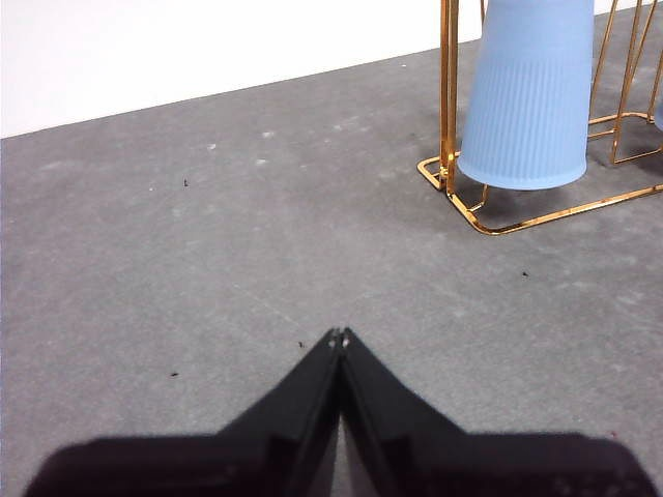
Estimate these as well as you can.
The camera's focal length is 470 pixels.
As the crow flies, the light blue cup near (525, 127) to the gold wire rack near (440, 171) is 107 mm.
